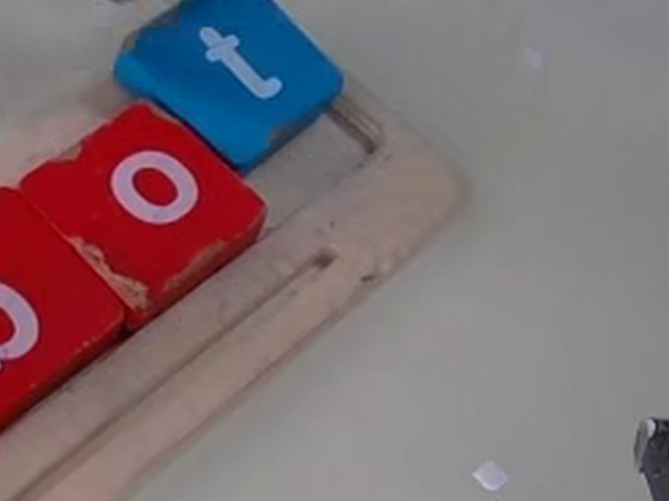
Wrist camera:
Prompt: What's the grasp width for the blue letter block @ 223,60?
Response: 31 mm

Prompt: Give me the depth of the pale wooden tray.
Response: 196 mm

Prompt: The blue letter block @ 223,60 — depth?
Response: 190 mm

